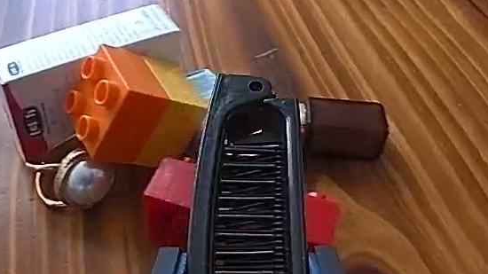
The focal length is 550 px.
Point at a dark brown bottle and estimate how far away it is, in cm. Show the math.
Location: (343, 128)
Endpoints: (342, 159), (348, 99)
Apparent span = √((348 − 342)² + (159 − 99)²) = 60 px
True span ≈ 2.6 cm
Depth = focal length × true span / apparent span = 550 × 2.6 / 60 = 23.8 cm
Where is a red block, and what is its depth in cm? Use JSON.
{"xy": [175, 201], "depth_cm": 17.8}
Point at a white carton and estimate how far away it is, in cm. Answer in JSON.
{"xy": [76, 49], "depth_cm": 20.6}
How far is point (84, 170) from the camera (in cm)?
19.7
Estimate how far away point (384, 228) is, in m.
0.214
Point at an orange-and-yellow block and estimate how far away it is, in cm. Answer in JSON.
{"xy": [130, 108], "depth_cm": 18.8}
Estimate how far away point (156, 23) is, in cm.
22.2
